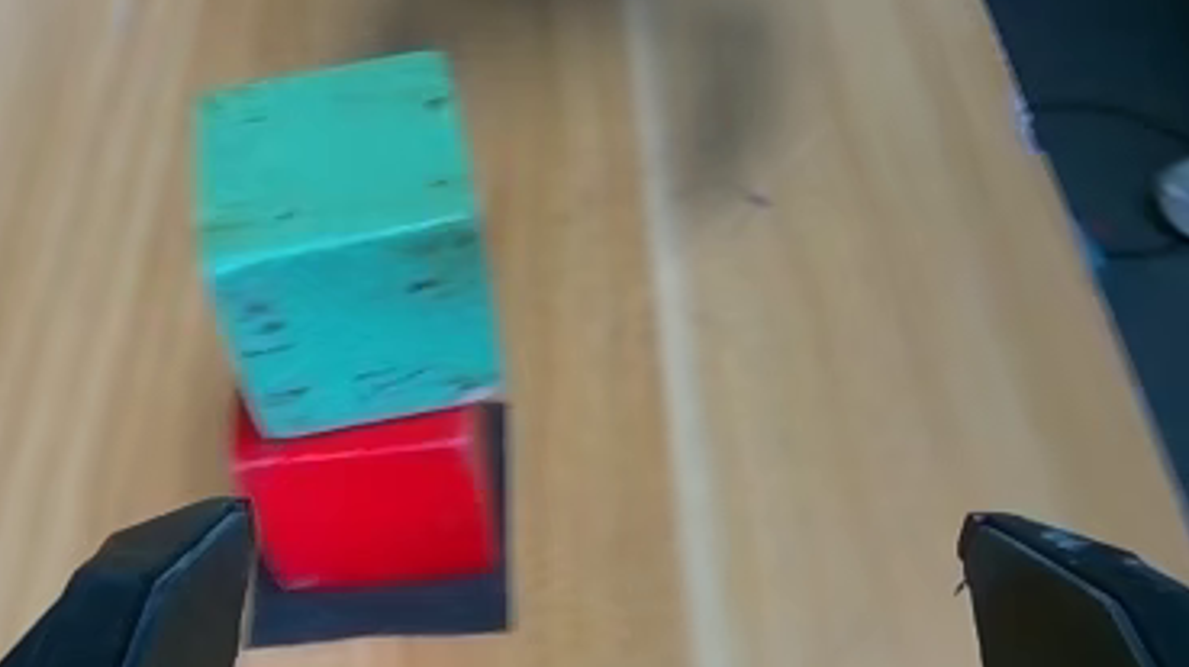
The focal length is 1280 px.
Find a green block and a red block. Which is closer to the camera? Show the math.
Green block: pixel (336, 198), depth ≈ 17.4 cm
Red block: pixel (385, 504), depth ≈ 21.1 cm
Compare the depths: 17.4 < 21.1
Closer: green block
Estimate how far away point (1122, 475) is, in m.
0.228
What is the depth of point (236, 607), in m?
0.116
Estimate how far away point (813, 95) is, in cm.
30.3
